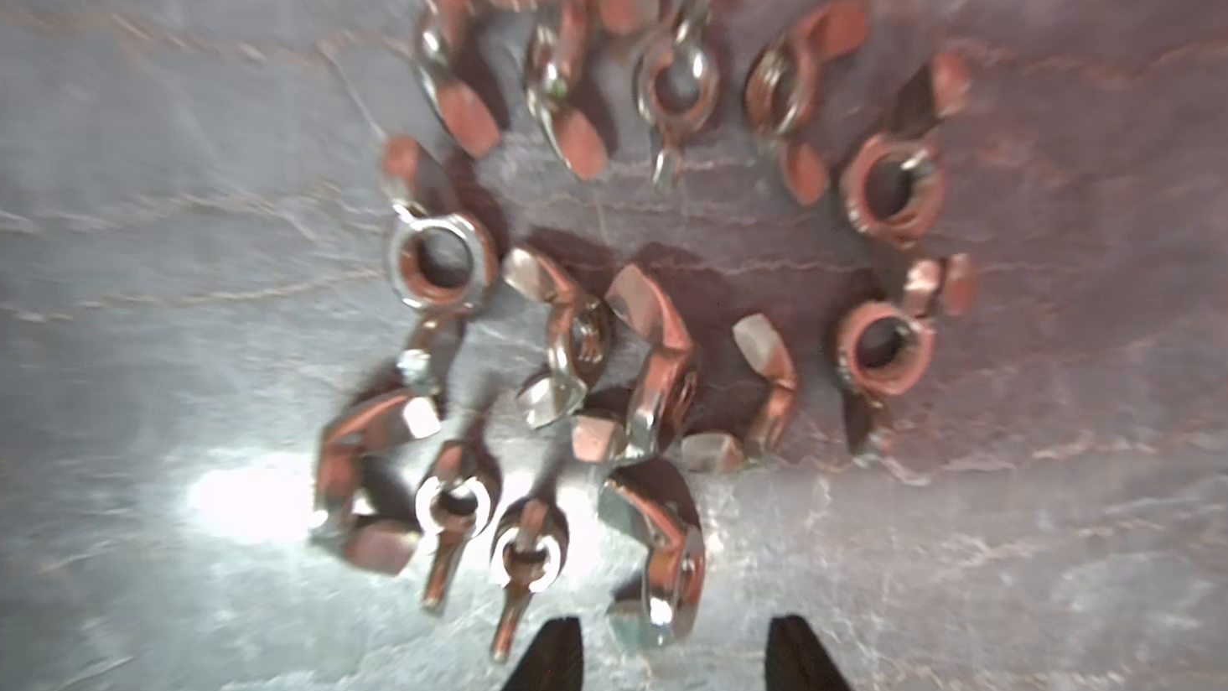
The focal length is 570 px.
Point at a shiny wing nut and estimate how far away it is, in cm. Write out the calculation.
Position in the image: (651, 619)
Edge pixels: (650, 495), (662, 645)
Size in the image = sqrt((662 - 650)^2 + (645 - 495)^2) = 150 px
Physical size: about 3.4 cm
Depth = focal length * physical size / size in the image = 570 * 3.4 / 150 = 12.9 cm
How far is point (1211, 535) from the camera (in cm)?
13.5
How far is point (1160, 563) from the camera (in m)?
0.136
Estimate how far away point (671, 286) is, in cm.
11.3
